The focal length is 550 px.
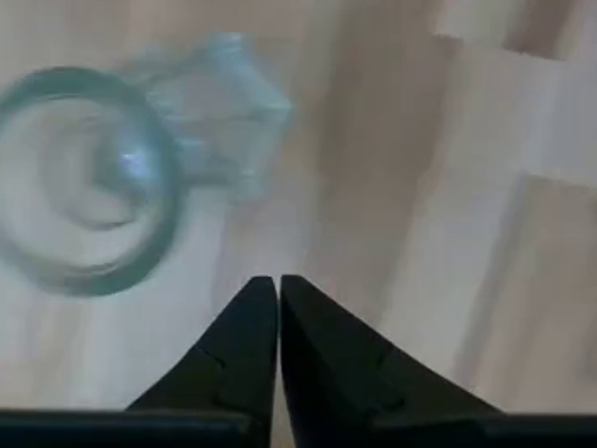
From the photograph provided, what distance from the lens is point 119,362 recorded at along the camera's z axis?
8.93 inches

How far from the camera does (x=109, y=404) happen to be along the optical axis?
232 mm

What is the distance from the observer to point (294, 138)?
20.4 centimetres

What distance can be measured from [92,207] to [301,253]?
0.276ft

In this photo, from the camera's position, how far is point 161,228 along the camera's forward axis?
212 mm

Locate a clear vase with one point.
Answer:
(78, 175)

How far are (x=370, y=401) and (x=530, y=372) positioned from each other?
0.19 metres

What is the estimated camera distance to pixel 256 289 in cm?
9.5

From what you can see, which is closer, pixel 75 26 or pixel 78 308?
pixel 75 26

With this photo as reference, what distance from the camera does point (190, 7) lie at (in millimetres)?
191

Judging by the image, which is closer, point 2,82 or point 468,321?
point 2,82

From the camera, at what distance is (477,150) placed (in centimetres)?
20.6

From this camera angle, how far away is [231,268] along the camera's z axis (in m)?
0.22

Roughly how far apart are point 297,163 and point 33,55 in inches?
4.23

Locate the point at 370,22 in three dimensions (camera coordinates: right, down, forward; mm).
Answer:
(25, -70, 193)

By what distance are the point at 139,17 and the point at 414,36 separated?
0.321ft

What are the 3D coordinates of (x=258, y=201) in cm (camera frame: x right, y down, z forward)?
(-1.6, -0.9, 21.0)
